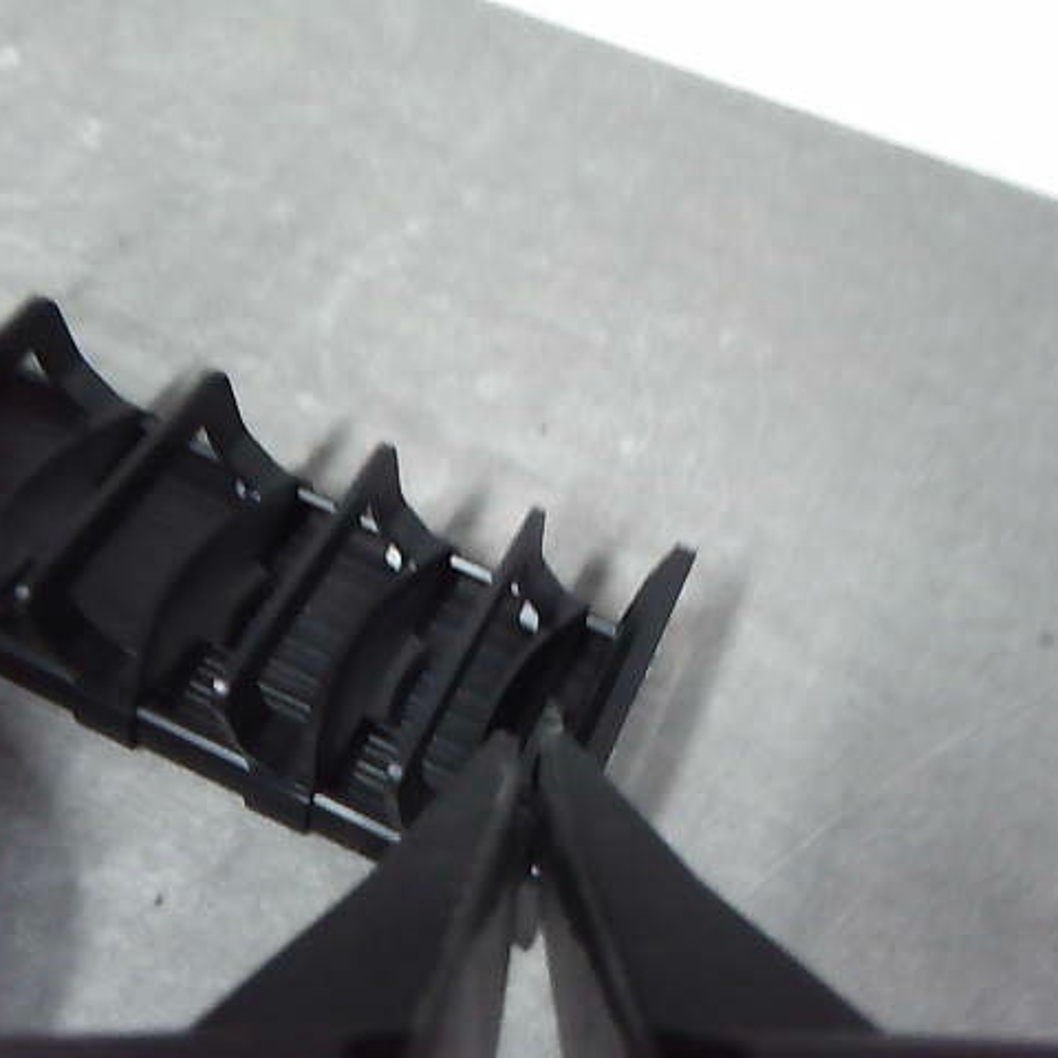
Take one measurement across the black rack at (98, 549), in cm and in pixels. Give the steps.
True span ≈ 12.1 cm
Opposite edges: (113, 737), (240, 418)
Span in the image = sqrt((240 - 113)^2 + (737 - 418)^2) = 343 px
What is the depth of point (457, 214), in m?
0.510
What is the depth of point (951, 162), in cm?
56.5
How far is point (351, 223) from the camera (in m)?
0.499
